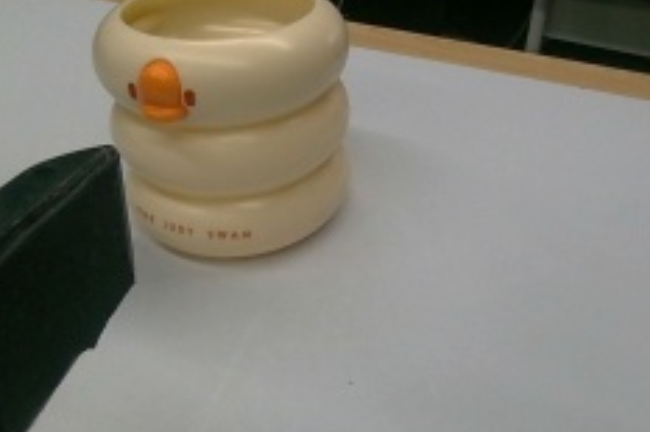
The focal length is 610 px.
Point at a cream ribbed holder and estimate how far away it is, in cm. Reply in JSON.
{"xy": [221, 48], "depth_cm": 21.1}
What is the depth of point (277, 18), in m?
0.28
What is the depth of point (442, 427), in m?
0.20
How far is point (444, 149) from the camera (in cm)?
34.0
